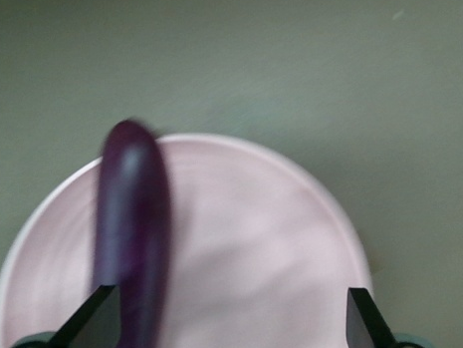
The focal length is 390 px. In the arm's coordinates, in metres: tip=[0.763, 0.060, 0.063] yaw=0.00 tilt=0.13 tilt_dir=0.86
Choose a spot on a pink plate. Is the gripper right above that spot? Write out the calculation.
Pink plate: at (268, 253)
Where the gripper would land: (232, 254)
Gap right in the picture ≈ 0.022 m
Gap up in the picture ≈ 0.000 m
Picture right, in the arm's axes = (cos(yaw), sin(yaw)) = (cos(0.00), sin(0.00)) = (1.000, 0.000)
Picture up, in the arm's axes = (-sin(yaw), cos(yaw)) = (0.000, 1.000)
Move = gap right * picture right + gap up * picture up = 0.022 * (1.000, 0.000) + 0.000 * (0.000, 1.000) = (0.022, 0.000) m
Target = tip + move = (0.763, 0.060) + (0.022, 0.000) = (0.785, 0.060) m
Length of the move = sqrt(0.022^2 + 0.000^2) = 0.022 m
Lined up (within 0.02 m)? 0.022 >= 0.02, so no
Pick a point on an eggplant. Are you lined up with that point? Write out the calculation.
Eggplant: at (132, 233)
Where the gripper would land: (232, 254)
Gap right in the picture ≈ -0.046 m
Gap up in the picture ≈ 0.024 m
Picture right, in the arm's axes = (cos(yaw), sin(yaw)) = (cos(0.00), sin(0.00)) = (1.000, 0.000)
Picture up, in the arm's axes = (-sin(yaw), cos(yaw)) = (0.000, 1.000)
Move = gap right * picture right + gap up * picture up = -0.046 * (1.000, 0.000) + 0.024 * (0.000, 1.000) = (-0.046, 0.024) m
Target = tip + move = (0.763, 0.060) + (-0.046, 0.024) = (0.717, 0.084) m
Length of the move = sqrt((-0.046)^2 + 0.024^2) = 0.052 m
Lined up (within 0.02 m)? 0.052 >= 0.02, so no
